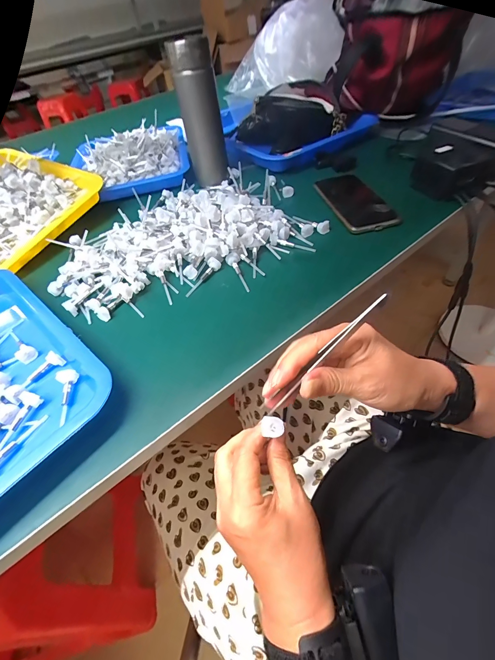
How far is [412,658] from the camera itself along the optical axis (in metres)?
0.196

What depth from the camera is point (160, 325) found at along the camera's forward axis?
35.8 cm

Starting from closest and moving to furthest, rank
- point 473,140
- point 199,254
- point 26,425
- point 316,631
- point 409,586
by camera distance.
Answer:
point 316,631 < point 409,586 < point 26,425 < point 199,254 < point 473,140

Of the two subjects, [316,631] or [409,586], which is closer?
[316,631]

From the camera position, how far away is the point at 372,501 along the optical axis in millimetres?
301

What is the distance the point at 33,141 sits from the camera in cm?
69.4

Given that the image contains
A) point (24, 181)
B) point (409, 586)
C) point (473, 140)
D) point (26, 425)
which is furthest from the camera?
point (24, 181)

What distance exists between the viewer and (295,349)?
22.2 cm

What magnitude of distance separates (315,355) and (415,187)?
1.315 feet

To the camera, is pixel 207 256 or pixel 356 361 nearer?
pixel 356 361

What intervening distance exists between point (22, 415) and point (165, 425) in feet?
0.438

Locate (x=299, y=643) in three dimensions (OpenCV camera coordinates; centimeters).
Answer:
(3.3, 19.7, 18.4)

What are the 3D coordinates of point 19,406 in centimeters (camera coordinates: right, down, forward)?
(-22.4, 7.5, 28.7)

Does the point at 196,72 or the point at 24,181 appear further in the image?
the point at 24,181

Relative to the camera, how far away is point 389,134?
588 mm

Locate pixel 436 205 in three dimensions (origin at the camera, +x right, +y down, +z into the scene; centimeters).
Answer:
(28.2, -18.6, 43.7)

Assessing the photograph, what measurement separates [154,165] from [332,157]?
35.2 cm

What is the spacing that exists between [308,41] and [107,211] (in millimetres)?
574

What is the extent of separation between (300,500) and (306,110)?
0.625 m

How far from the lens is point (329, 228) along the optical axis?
0.433m

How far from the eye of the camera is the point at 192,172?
0.573 m

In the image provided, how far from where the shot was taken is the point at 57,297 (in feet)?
1.335

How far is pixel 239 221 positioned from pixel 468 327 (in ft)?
3.579
